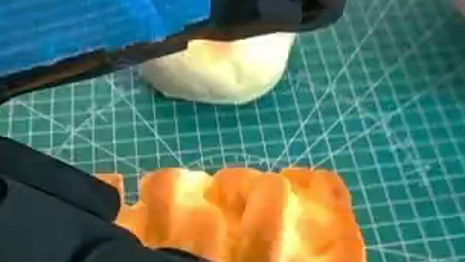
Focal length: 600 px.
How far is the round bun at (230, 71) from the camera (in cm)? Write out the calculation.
Actual span: about 6.8 cm
Endpoints: (142, 79), (287, 66)
Span in the image = sqrt((287 - 142)^2 + (79 - 66)^2) = 146 px
Depth = focal length * actual span / span in the image = 600 * 6.8 / 146 = 27.9 cm
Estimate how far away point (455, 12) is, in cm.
32.3
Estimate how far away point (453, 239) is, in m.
0.25
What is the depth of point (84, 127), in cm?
27.8
